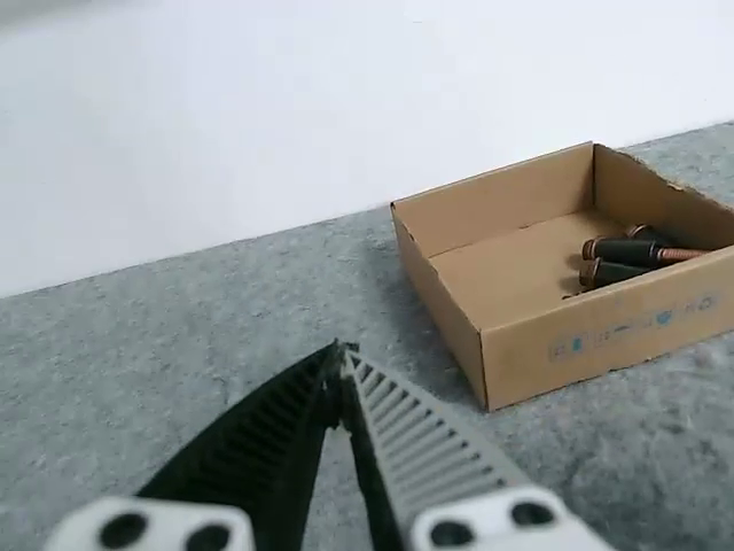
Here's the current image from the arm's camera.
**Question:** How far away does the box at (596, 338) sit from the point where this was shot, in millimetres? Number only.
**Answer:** 238

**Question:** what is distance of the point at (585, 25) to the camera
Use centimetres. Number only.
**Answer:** 39.5

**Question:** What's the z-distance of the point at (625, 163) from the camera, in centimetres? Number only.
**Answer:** 33.2

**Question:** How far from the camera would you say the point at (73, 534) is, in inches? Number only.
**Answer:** 2.8

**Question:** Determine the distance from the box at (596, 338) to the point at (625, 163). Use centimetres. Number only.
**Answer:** 15.0

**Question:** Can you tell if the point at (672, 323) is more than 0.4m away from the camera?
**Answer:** no

